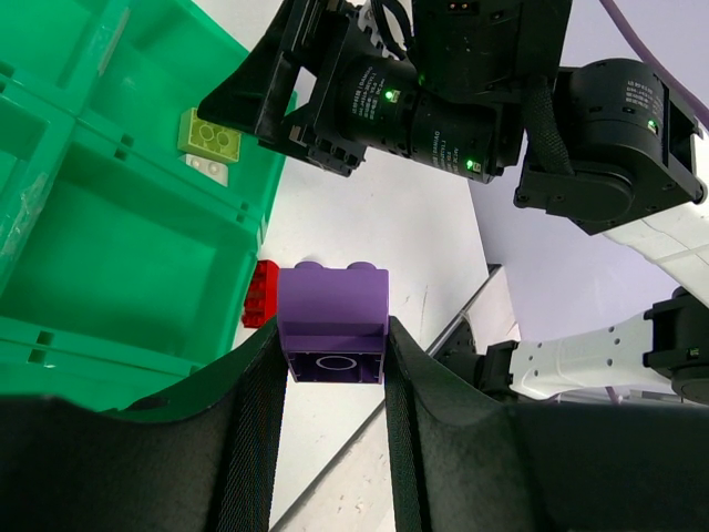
Input: Does the purple brick stretch wider than 2 cm?
Output: yes
